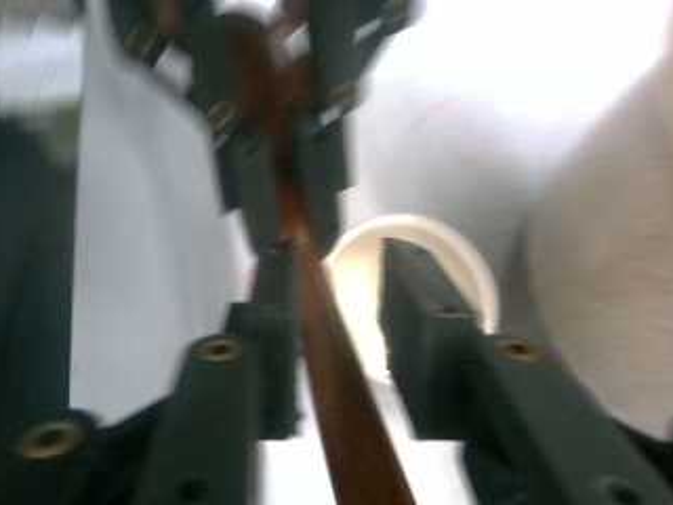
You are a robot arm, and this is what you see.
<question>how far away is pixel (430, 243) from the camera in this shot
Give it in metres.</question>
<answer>around 0.177 metres</answer>
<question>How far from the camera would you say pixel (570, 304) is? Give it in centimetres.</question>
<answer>around 19.4 centimetres</answer>
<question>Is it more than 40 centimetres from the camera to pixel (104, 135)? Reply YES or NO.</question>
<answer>NO</answer>
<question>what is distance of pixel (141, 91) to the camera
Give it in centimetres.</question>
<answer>around 26.3 centimetres</answer>
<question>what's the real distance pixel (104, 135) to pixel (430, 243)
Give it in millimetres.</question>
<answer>around 192 millimetres</answer>
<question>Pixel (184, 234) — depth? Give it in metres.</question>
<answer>around 0.232 metres</answer>
